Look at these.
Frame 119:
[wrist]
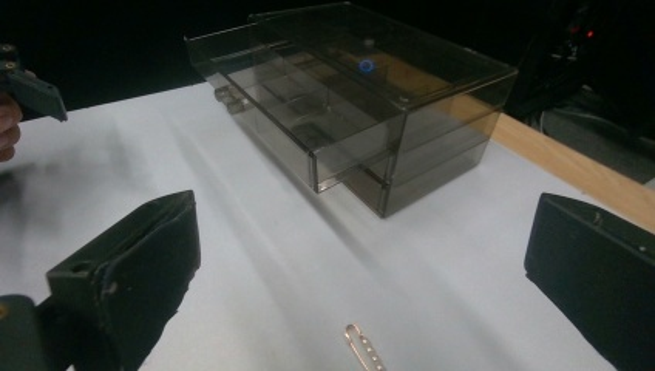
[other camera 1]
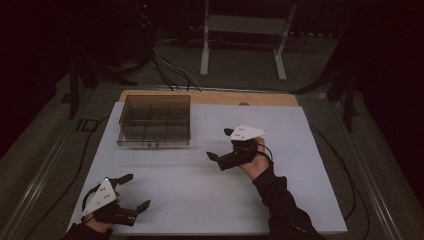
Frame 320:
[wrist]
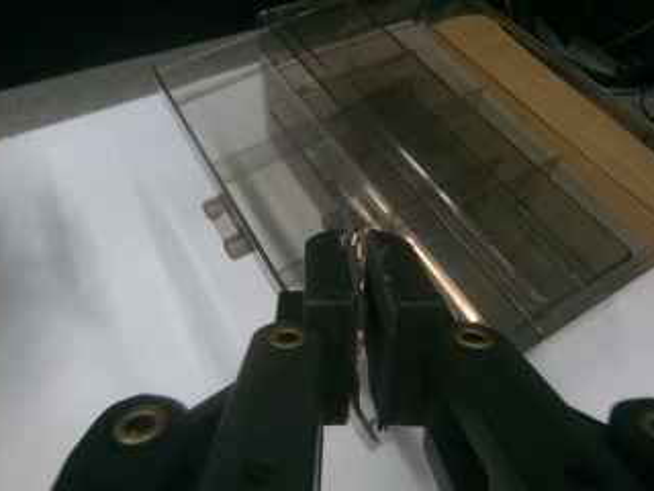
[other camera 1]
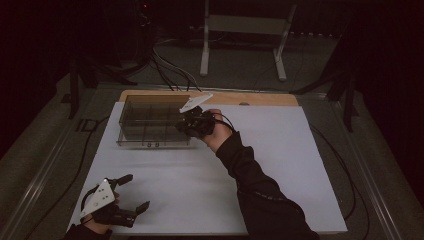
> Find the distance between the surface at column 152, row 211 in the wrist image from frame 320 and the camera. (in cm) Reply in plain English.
Measured from the camera, the surface at column 152, row 211 in the wrist image from frame 320 is 30.9 cm away.
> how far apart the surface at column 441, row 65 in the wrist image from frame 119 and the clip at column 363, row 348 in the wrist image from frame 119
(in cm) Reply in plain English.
The distance of the surface at column 441, row 65 in the wrist image from frame 119 from the clip at column 363, row 348 in the wrist image from frame 119 is about 25.7 cm.
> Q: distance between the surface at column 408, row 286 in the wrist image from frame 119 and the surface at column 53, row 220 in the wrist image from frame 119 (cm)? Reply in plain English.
The estimated distance from the surface at column 53, row 220 in the wrist image from frame 119 to the surface at column 408, row 286 in the wrist image from frame 119 is 29.0 cm.
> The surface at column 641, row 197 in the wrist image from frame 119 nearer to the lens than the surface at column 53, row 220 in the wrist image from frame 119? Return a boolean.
false
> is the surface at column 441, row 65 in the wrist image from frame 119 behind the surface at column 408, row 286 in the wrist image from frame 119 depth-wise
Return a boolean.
true
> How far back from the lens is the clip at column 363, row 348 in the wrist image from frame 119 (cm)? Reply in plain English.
As far as I can tell, the clip at column 363, row 348 in the wrist image from frame 119 is 20.8 cm from the camera.
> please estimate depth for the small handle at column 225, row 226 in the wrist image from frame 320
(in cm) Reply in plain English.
The small handle at column 225, row 226 in the wrist image from frame 320 sits 20.6 cm from the camera.
